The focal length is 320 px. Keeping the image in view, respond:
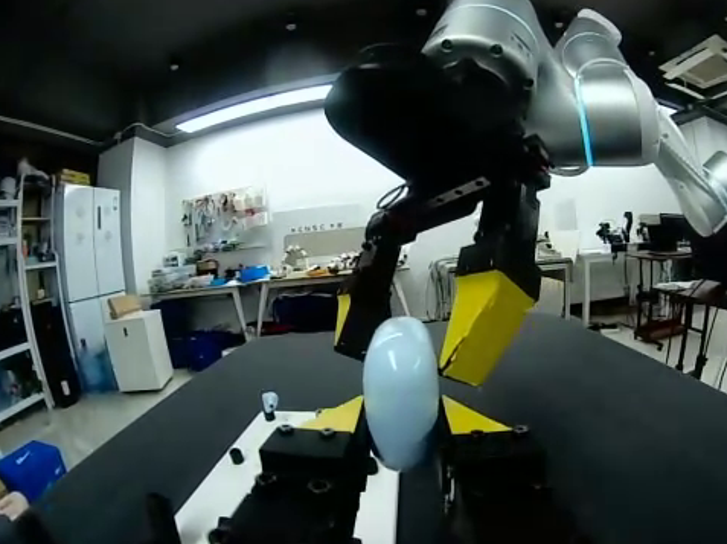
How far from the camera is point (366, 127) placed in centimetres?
15.8

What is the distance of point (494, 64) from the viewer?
16.9 cm

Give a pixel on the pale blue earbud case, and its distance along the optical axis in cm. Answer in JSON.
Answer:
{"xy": [401, 389], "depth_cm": 9.1}

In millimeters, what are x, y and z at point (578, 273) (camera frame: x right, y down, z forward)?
(2065, 6, 2614)

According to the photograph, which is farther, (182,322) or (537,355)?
(182,322)

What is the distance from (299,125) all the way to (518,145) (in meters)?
3.460

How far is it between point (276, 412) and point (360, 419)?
27.4cm

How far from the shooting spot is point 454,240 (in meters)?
2.930

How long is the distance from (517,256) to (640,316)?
2956mm

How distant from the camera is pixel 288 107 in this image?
10.103ft

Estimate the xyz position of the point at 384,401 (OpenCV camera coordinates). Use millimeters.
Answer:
(6, 39, 92)

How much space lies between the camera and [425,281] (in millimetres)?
2989

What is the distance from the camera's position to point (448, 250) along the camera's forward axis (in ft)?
9.658

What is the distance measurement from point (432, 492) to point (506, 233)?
7.65 inches

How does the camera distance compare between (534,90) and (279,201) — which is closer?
(534,90)

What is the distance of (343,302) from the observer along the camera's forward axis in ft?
0.656

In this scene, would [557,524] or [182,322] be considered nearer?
[557,524]

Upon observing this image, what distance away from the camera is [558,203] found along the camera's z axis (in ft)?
8.478
